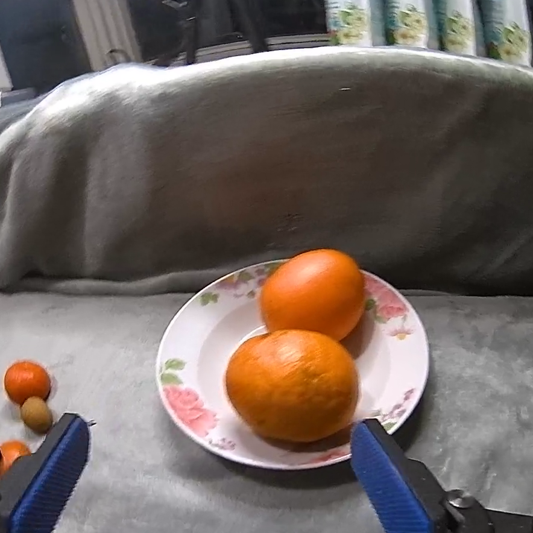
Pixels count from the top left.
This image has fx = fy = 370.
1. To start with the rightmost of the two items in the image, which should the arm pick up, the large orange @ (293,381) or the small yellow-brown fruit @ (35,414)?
the large orange
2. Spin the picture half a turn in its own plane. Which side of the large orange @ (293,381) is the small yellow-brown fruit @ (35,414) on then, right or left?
right
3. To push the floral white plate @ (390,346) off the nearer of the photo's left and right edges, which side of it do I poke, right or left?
left
